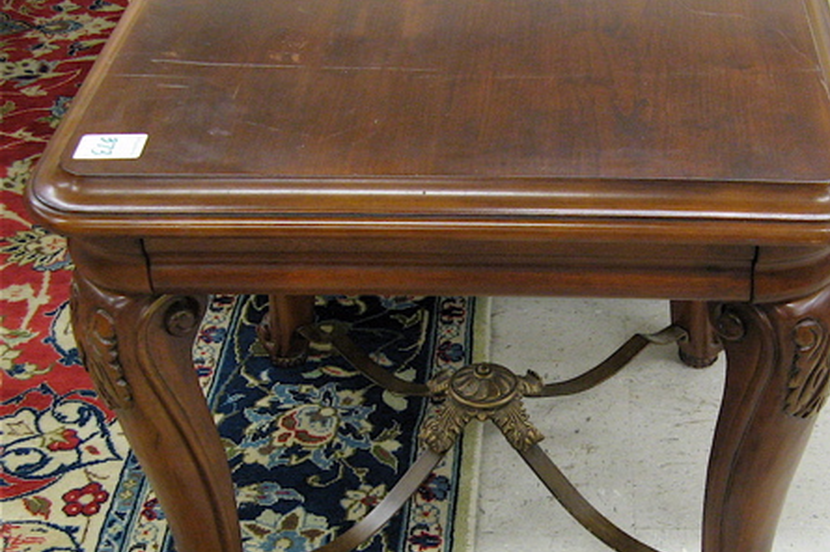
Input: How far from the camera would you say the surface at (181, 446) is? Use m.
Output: 1.41 meters
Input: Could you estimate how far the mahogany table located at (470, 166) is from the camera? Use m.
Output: 1.27 meters
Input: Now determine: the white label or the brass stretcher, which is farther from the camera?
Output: the brass stretcher
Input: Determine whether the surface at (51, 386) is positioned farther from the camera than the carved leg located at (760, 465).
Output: yep
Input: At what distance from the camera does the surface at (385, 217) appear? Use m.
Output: 1.25 meters
